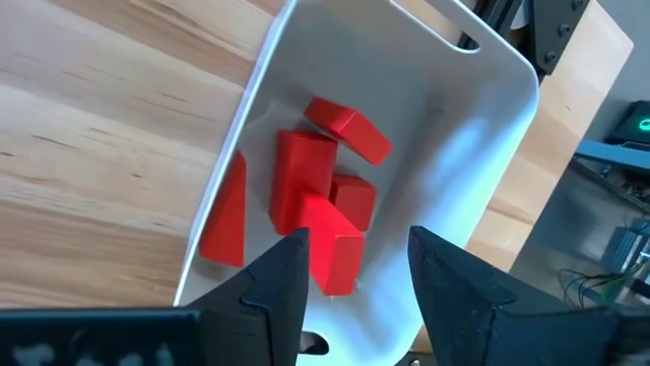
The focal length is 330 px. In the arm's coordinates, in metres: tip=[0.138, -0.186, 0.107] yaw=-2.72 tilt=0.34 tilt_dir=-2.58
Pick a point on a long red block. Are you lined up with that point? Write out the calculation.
Long red block: pixel (221, 247)
Spot straight below the gripper: (296, 168)
Error right in the image ≈ -0.046 m
Error up in the image ≈ -0.042 m
Image right, in the arm's axes = (cos(yaw), sin(yaw)) = (cos(-2.72), sin(-2.72)) = (-0.912, -0.409)
Image up, in the arm's axes = (-sin(yaw), cos(yaw)) = (0.409, -0.912)
Move = error right × image right + error up × image up = -0.046 × (-0.912, -0.409) + (-0.042) × (0.409, -0.912) = (0.025, 0.057) m
New position = tip + move = (0.138, -0.186) + (0.025, 0.057) = (0.163, -0.129) m
Length of the move = √(0.025² + 0.057²) = 0.062 m
Lined up (within 0.02 m)? 0.062 ≥ 0.02, so no
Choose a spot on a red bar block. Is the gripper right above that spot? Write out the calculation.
Red bar block: pixel (335, 235)
Spot straight below the gripper: (296, 168)
Error right in the image ≈ 0.003 m
Error up in the image ≈ -0.017 m
Image right, in the arm's axes = (cos(yaw), sin(yaw)) = (cos(-2.72), sin(-2.72)) = (-0.912, -0.409)
Image up, in the arm's axes = (-sin(yaw), cos(yaw)) = (0.409, -0.912)
Move = error right × image right + error up × image up = 0.003 × (-0.912, -0.409) + (-0.017) × (0.409, -0.912) = (-0.010, 0.014) m
New position = tip + move = (0.138, -0.186) + (-0.010, 0.014) = (0.128, -0.172) m
Length of the move = √((-0.010)² + 0.014²) = 0.017 m
Lined up (within 0.02 m)? 0.017 < 0.02, so yes
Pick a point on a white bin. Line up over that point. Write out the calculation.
White bin: pixel (448, 98)
Spot straight below the gripper: (296, 168)
Error right in the image ≈ 0.113 m
Error up in the image ≈ 0.038 m
Image right, in the arm's axes = (cos(yaw), sin(yaw)) = (cos(-2.72), sin(-2.72)) = (-0.912, -0.409)
Image up, in the arm's axes = (-sin(yaw), cos(yaw)) = (0.409, -0.912)
Move = error right × image right + error up × image up = 0.113 × (-0.912, -0.409) + 0.038 × (0.409, -0.912) = (-0.088, -0.081) m
New position = tip + move = (0.138, -0.186) + (-0.088, -0.081) = (0.050, -0.267) m
Length of the move = √((-0.088)² + (-0.081)²) = 0.120 m
Lined up to begin with (within 0.02 m)? 0.120 ≥ 0.02, so no
